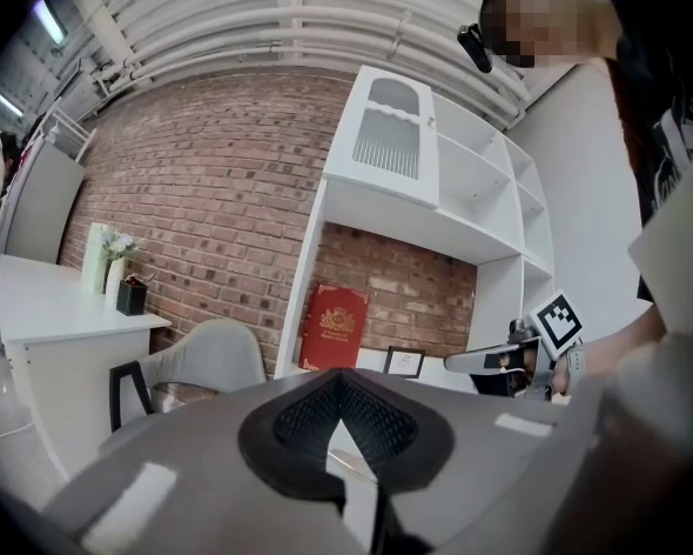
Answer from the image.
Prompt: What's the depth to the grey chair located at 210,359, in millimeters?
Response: It's 523 mm away.

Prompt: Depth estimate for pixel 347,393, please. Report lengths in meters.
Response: It's about 0.09 m away.

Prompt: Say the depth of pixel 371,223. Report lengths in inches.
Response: Somewhere near 23 in.

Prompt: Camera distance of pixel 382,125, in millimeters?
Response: 434 mm, roughly.

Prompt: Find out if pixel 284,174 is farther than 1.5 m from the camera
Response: no

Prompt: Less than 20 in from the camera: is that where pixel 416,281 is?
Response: no

